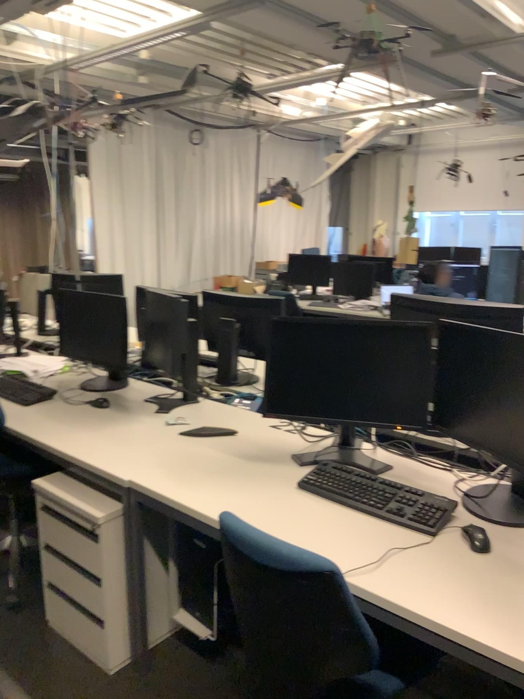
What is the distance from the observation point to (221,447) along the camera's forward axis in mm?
2176

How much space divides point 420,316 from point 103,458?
1394mm

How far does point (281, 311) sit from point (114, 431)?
0.85 m

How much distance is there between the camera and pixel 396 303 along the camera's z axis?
266 cm

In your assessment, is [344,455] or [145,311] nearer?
[344,455]

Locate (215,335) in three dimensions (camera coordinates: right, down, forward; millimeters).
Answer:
(-238, -31, 3061)

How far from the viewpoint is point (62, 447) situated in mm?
2180

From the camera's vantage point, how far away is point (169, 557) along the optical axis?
2098 millimetres

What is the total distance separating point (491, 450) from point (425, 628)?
608 mm

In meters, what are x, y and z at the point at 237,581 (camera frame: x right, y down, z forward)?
(-0.06, 0.56, 1.37)

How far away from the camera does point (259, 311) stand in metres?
2.79

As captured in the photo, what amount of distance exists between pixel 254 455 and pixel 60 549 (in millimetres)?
796

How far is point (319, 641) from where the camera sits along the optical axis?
4.16 ft

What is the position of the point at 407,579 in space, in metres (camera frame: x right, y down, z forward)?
(0.34, 0.55, 1.36)

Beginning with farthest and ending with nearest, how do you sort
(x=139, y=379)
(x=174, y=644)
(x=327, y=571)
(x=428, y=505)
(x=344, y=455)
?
(x=139, y=379) > (x=174, y=644) > (x=344, y=455) > (x=428, y=505) > (x=327, y=571)

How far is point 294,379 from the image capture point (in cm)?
203

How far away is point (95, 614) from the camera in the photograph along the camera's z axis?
6.79 feet

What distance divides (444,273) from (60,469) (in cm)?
362

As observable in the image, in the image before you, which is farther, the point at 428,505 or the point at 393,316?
the point at 393,316

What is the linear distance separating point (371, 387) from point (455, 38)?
314 centimetres

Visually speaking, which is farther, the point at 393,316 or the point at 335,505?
the point at 393,316

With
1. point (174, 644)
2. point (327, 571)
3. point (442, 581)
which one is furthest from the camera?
point (174, 644)

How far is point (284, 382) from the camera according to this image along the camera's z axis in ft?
6.68
